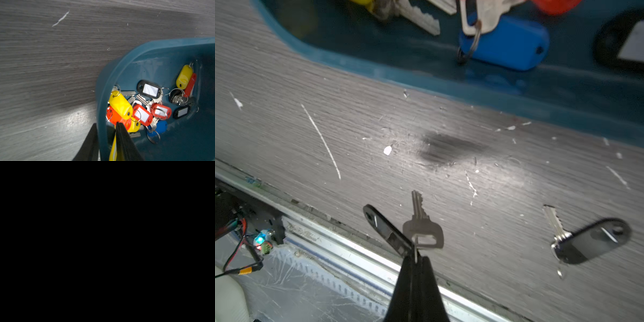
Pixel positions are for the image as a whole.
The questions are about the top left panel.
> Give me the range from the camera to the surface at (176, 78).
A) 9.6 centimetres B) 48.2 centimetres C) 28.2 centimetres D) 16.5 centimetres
D)
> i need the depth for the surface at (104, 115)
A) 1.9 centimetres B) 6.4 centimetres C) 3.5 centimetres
B)
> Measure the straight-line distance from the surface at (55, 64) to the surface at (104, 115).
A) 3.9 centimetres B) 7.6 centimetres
B)
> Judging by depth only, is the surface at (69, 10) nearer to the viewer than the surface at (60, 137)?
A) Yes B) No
A)
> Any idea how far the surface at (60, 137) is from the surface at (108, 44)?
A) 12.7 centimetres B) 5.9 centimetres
A)
